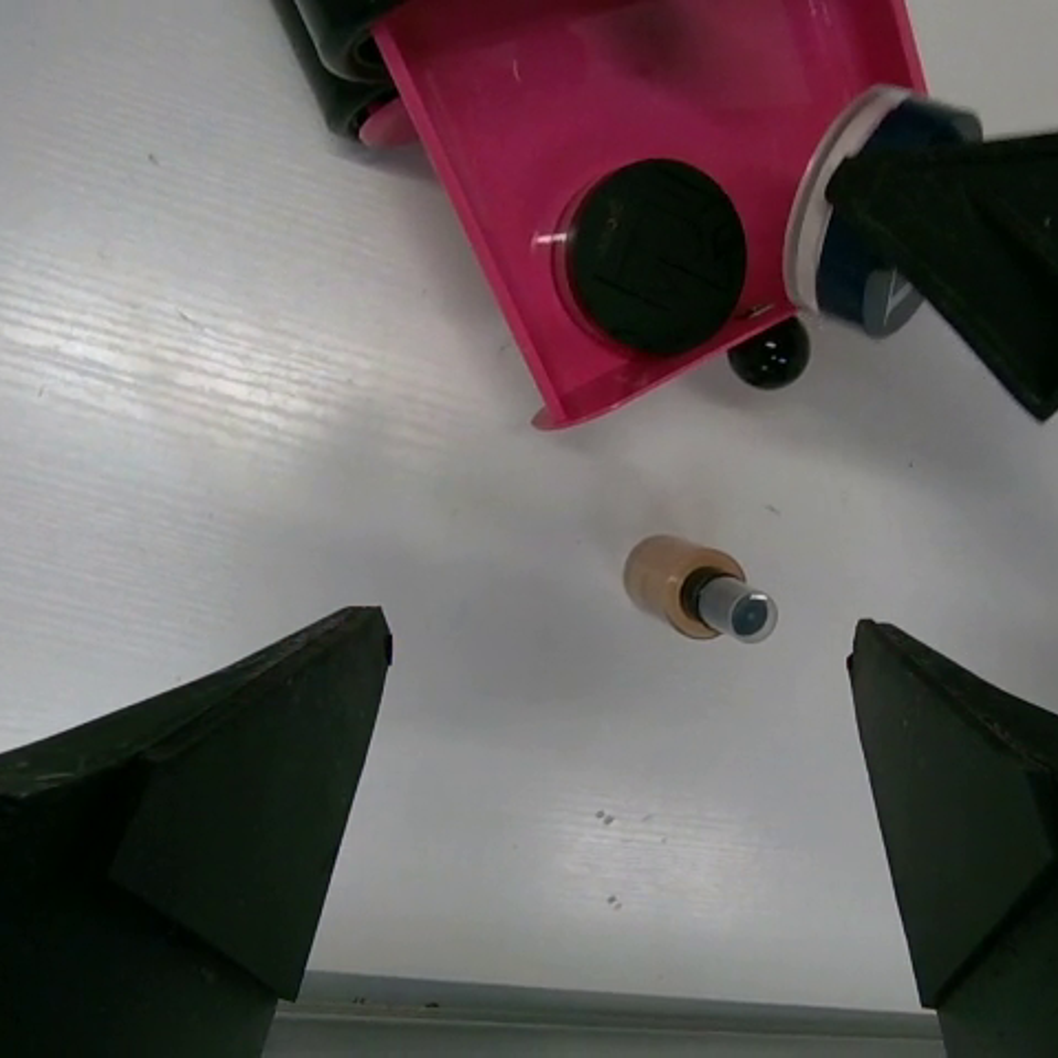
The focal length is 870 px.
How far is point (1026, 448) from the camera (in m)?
0.448
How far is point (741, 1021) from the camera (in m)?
0.432
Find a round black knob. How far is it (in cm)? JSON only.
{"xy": [768, 362], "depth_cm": 30.7}
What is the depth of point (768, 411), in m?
0.398
